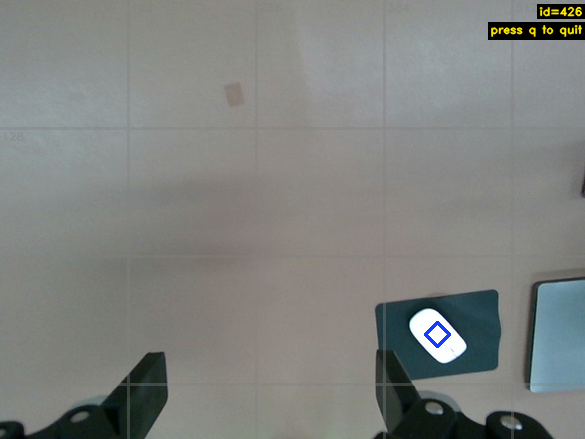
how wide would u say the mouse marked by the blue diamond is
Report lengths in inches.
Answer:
2.3 inches
